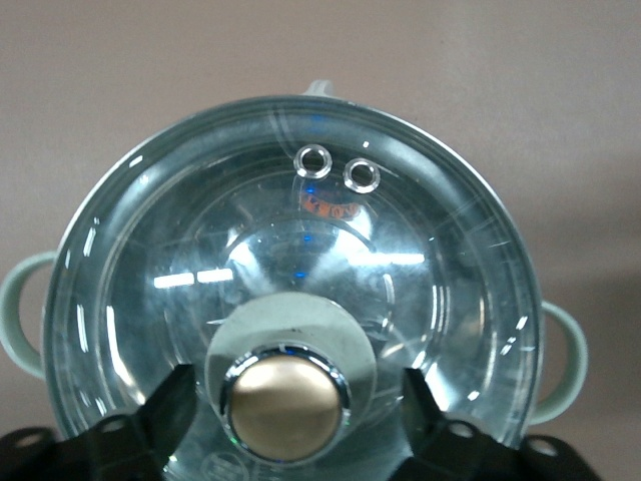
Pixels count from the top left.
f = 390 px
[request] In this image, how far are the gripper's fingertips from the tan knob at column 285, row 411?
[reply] 3.9 cm.
